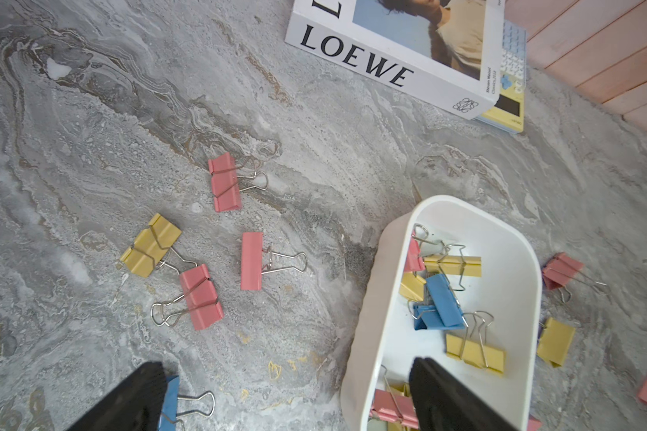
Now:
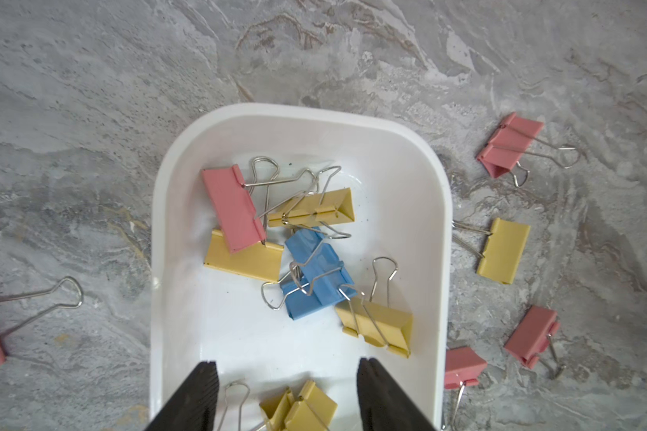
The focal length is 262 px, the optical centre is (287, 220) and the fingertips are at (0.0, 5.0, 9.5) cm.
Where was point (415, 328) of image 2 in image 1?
[507, 359]
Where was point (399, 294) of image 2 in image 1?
[494, 336]
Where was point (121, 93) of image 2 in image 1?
[357, 167]
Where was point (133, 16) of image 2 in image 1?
[372, 133]
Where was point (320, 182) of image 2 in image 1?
[453, 251]
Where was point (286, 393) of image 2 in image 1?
[406, 384]
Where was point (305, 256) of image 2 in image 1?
[440, 290]
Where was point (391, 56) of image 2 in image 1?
[494, 195]
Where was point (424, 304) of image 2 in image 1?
[518, 341]
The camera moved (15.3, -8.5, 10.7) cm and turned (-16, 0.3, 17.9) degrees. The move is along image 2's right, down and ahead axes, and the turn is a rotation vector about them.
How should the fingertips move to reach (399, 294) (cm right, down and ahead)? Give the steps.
Same point in image 1: (494, 336)
Lens distortion: small
With the camera's turn undone = (494, 336) rotated by (16, -0.3, -17.9) degrees = (496, 194)
Shift in y = 194 - 294 = -100 px
Pixels from centre = 194 - 220 = -26 px
Depth = (focal length * move down - pixels from centre * move ahead) / shift = (262 * (-8.5) - (-26) * 10.7) / (-100) = (-2227 - (-278.2)) / (-100) = -1948.8 / (-100) = 19.5 cm
Right of the camera: about 8.4 cm
Down from the camera: about 5.1 cm
From the fingertips = (right, down, depth) - fingertips = (8.4, 5.1, 19.5) - (0.0, 5.0, 9.5) = (8.4, 0.1, 10.0) cm
Between the fingers? no
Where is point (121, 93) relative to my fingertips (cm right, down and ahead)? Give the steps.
Same point in image 1: (357, 167)
Lens distortion: small
With the camera's turn undone = (357, 167) rotated by (16, -0.3, -17.9) degrees = (329, 63)
Shift in x = 329 - 121 = 208 px
Pixels from centre = 329 - 287 = 42 px
Depth = (focal length * move right - pixels from centre * move ahead) / shift = (262 * 15.3 - 42 * 10.7) / 208 = (4008.6 - 449.4) / 208 = 3559.2 / 208 = 17.1 cm
Right of the camera: about -10.8 cm
Down from the camera: about -7.8 cm
From the fingertips = (right, down, depth) - fingertips = (-10.8, -7.8, 17.1) - (0.0, 5.0, 9.5) = (-10.8, -12.8, 7.6) cm
Between the fingers? no
